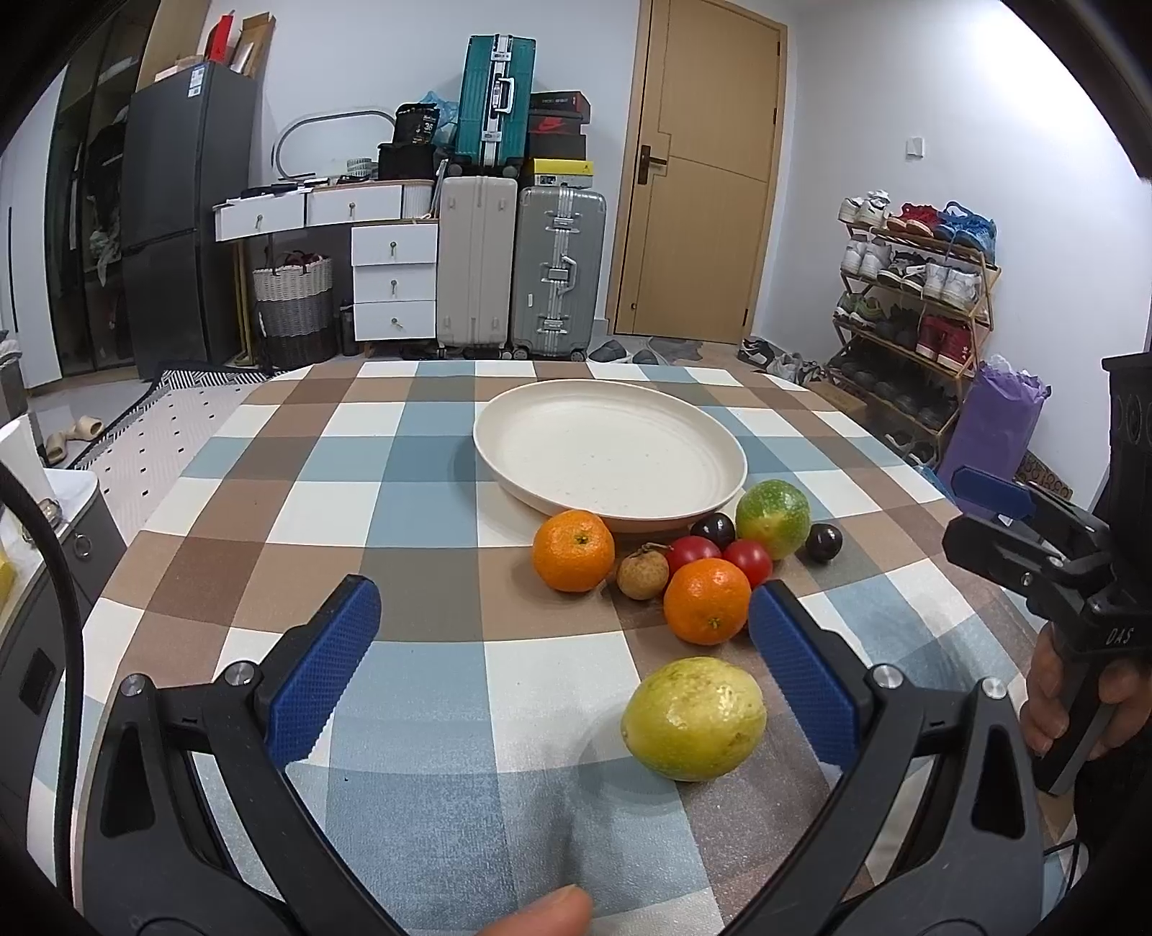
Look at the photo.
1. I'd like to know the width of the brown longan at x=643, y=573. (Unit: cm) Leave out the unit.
2.7
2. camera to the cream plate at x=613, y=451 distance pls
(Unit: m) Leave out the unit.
0.341
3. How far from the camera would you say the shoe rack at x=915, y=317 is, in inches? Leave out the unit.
47.7
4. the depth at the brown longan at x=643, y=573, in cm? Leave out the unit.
20.9
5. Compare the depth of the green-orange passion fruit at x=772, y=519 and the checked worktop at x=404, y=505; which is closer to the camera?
green-orange passion fruit
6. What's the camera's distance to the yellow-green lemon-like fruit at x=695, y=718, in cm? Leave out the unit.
11.7
